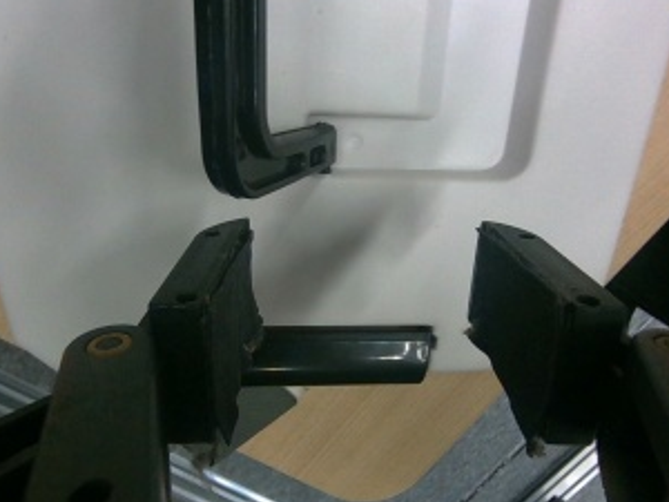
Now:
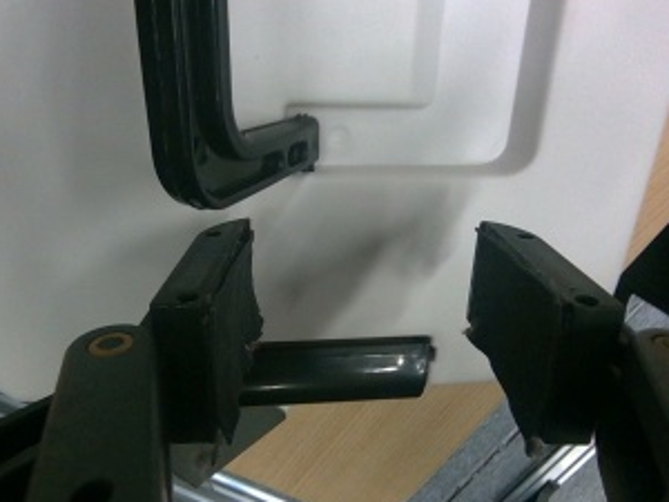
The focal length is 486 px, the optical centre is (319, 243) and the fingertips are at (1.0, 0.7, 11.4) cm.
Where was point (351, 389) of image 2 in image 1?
[355, 374]
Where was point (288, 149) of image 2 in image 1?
[310, 152]
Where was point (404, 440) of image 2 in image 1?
[408, 428]
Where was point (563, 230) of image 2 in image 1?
[556, 232]
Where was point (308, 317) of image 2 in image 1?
[317, 304]
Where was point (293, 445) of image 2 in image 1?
[303, 429]
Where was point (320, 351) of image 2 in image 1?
[326, 336]
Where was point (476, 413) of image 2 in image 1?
[477, 403]
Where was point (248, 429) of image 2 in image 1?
[262, 412]
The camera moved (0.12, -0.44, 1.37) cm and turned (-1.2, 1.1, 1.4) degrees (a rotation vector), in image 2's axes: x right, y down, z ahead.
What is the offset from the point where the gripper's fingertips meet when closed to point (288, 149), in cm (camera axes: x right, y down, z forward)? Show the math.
Same point in image 1: (310, 152)
Lens distortion: small
Corrected for the turn = (310, 152) rotated by (1.2, -1.1, -1.4) degrees = (298, 142)
Disparity in x = 298 − 288 = 10 px
Pixels from centre = 298 − 319 = -21 px
Depth = (focal length × move right − pixels from centre × move ahead) ÷ disparity = (486 × 0.12 − (-21) × 1.37) ÷ 10 = (58.32 − (-28.77)) ÷ 10 = 87.09 ÷ 10 = 8.7 cm
Right of the camera = (x − centre x) × depth ÷ focal length = (288 − 319) × 8.7 ÷ 486 = -0.6 cm
Down from the camera = (y − centre y) × depth ÷ focal length = (149 − 243) × 8.7 ÷ 486 = -1.7 cm
From the fingertips = (right, down, depth) − fingertips = (-0.6, -1.7, 8.7) − (1.0, 0.7, 11.4) = (-1.6, -2.4, -2.7) cm
Is that point where the fingertips would close? no
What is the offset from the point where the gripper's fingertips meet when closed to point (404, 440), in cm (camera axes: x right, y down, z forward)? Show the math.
Same point in image 1: (408, 428)
Lens distortion: small
Corrected for the turn = (408, 428) rotated by (1.2, -1.1, -1.4) degrees = (402, 414)
Disparity in y = 414 − 440 = -26 px
Pixels from centre = 414 − 243 = 171 px
Depth = (focal length × move down − pixels from centre × move ahead) ÷ disparity = (486 × (-0.44) − 171 × 1.37) ÷ (-26) = (-213.84 − 234.27) ÷ (-26) = -448.11 ÷ (-26) = 17.2 cm
Right of the camera = (x − centre x) × depth ÷ focal length = (404 − 319) × 17.2 ÷ 486 = 3.0 cm
Down from the camera = (y − centre y) × depth ÷ focal length = (440 − 243) × 17.2 ÷ 486 = 7.0 cm
From the fingertips = (right, down, depth) − fingertips = (3.0, 7.0, 17.2) − (1.0, 0.7, 11.4) = (2.0, 6.3, 5.8) cm
Is that point where the fingertips would close? no
